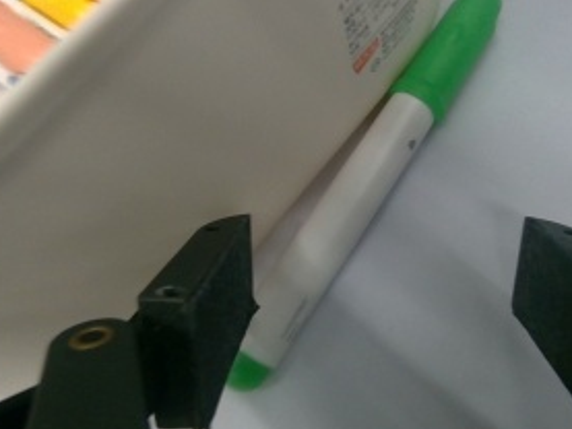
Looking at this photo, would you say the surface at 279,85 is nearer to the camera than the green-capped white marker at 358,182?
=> Yes.
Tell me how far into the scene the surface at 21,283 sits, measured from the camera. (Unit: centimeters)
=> 7.2 cm.
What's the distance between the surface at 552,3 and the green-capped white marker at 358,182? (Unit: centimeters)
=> 9.2 cm.
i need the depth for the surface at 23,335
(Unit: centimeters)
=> 8.0 cm.
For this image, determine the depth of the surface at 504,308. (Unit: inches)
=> 4.3 in.
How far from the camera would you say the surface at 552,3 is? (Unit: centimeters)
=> 13.6 cm.
